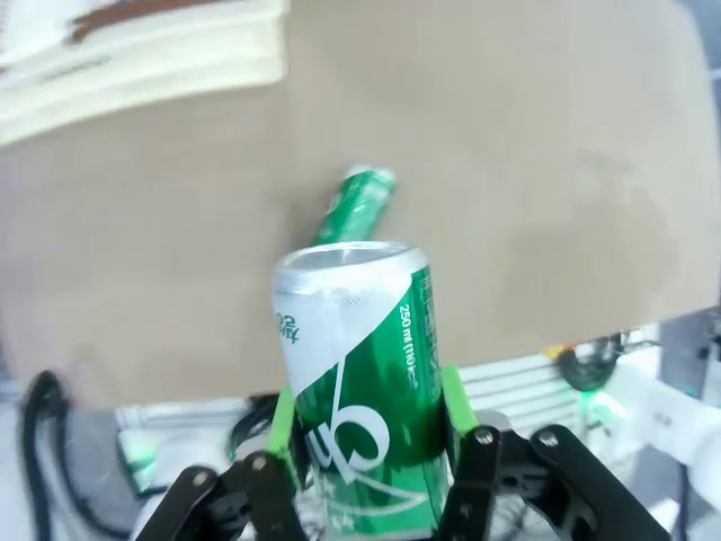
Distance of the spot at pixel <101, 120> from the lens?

0.360 meters.

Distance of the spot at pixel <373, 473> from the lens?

0.123 meters.

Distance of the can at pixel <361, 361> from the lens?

0.116 meters.

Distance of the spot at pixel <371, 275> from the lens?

0.113 meters.

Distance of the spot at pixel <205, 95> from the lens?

0.389 meters.

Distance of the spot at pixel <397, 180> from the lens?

0.465 meters.

